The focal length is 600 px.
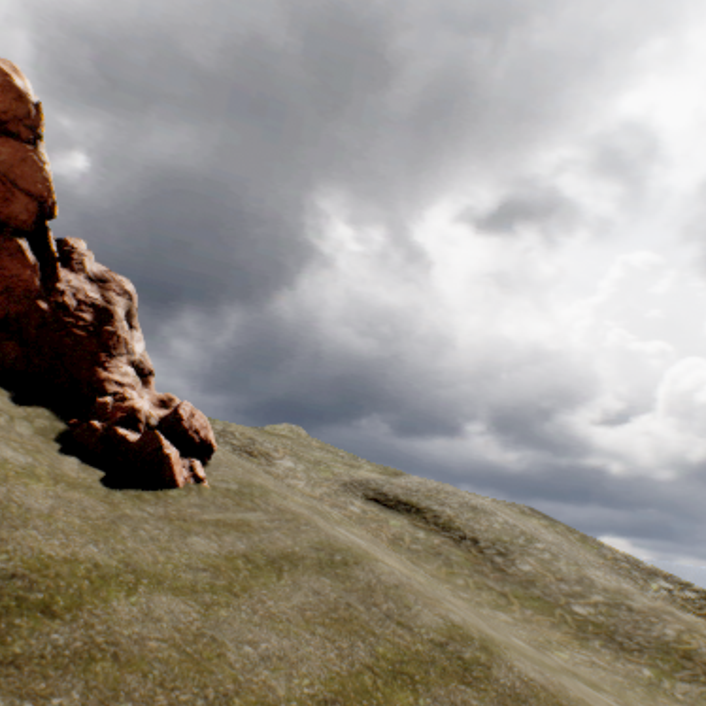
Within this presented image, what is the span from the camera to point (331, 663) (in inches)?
354

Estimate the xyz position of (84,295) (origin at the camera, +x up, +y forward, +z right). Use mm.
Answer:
(1688, 17583, -7863)

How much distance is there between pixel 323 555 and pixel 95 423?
5875 mm

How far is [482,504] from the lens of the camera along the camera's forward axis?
37542 millimetres

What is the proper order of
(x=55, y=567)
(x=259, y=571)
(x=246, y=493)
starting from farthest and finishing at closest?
1. (x=246, y=493)
2. (x=259, y=571)
3. (x=55, y=567)

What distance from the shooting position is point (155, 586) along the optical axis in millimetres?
9133

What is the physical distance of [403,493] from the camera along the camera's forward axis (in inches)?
1502

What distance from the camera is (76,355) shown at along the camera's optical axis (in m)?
16.3

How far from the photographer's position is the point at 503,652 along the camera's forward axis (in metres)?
11.2

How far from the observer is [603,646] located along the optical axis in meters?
23.7

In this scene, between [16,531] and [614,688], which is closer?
[16,531]

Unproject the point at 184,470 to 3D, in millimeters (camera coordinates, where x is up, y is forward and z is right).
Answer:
(-2676, 13862, -3849)

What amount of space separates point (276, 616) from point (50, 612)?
3.42m

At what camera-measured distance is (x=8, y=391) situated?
48.1 ft

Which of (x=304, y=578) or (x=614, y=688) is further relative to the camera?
(x=614, y=688)

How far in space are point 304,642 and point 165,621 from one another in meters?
2.13

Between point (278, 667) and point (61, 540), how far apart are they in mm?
3681

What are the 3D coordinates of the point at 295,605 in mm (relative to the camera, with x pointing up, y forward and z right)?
(-4209, 10290, -968)

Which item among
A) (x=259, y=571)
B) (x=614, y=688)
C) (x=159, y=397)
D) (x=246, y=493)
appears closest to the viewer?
(x=259, y=571)

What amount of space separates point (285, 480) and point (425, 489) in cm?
929

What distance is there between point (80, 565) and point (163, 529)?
2.38 m

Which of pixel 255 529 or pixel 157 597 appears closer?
pixel 157 597

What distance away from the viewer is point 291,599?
1044cm
